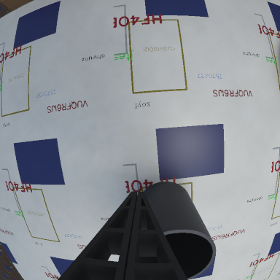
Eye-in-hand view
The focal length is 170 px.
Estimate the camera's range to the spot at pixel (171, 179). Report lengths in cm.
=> The spot at pixel (171, 179) sits about 20.8 centimetres away.
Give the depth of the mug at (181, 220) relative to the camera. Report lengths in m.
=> It's roughly 0.120 metres from the lens.
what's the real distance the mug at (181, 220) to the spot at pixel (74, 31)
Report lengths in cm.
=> The distance is about 25.8 centimetres.
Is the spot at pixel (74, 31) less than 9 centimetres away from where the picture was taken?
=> no
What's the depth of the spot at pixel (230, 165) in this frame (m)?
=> Its depth is about 0.202 metres.
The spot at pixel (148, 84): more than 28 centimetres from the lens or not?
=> no
